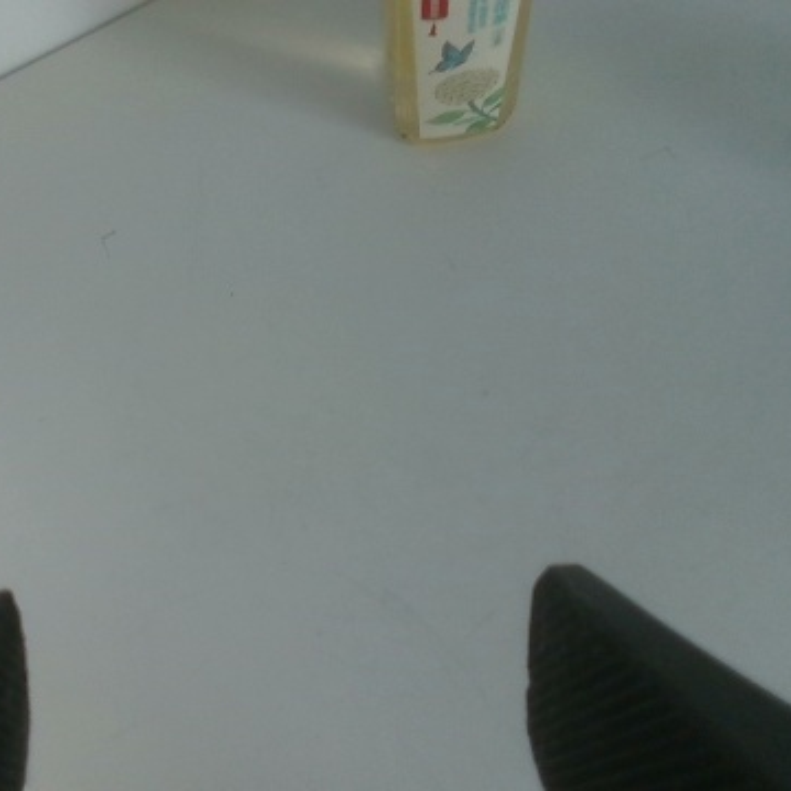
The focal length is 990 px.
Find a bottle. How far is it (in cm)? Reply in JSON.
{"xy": [455, 36], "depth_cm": 43.1}
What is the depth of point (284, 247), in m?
0.495
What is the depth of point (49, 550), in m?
0.472
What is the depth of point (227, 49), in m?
0.534
